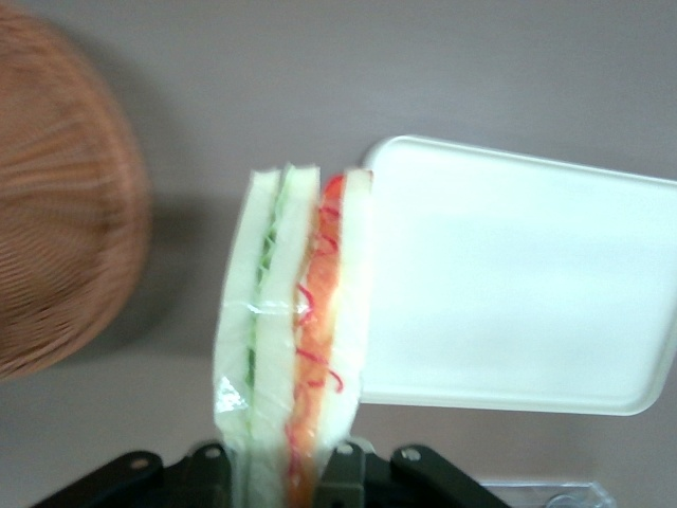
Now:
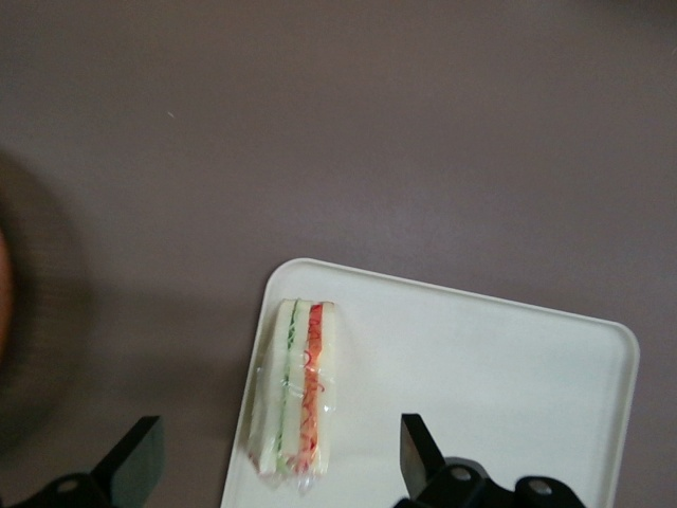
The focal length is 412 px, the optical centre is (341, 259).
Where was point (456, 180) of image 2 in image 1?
[552, 41]
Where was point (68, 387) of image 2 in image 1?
[188, 275]
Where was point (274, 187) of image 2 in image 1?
[364, 62]
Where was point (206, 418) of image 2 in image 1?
hidden
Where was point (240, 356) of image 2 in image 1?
hidden
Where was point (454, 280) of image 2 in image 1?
[544, 152]
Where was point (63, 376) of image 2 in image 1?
[183, 265]
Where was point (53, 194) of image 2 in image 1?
[142, 84]
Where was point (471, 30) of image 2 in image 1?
out of view
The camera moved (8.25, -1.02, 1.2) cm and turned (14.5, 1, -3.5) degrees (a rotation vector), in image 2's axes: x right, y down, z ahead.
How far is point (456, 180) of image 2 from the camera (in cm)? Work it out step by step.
In image 1: (552, 41)
Lens distortion: small
Without the rotation = (552, 41) rotated by (-14.5, -1, 3.5) degrees = (534, 173)
Disparity in x = 534 − 456 = 78 px
Pixels from centre = 534 − 341 = 193 px
Depth = (focal length × move right − pixels from centre × move ahead) / disparity = (412 × 8.25 − 193 × 1.2) / 78 = (3399 − 231.6) / 78 = 3167.4 / 78 = 40.6 cm
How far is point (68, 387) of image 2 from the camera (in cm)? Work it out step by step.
In image 1: (188, 275)
Lens distortion: small
Without the rotation = (188, 275) rotated by (-14.5, -1, 3.5) degrees = (169, 373)
Disparity in x = 169 − 68 = 101 px
Pixels from centre = 169 − 341 = -172 px
Depth = (focal length × move right − pixels from centre × move ahead) / disparity = (412 × 8.25 − (-172) × 1.2) / 101 = (3399 − (-206.4)) / 101 = 3605.4 / 101 = 35.7 cm
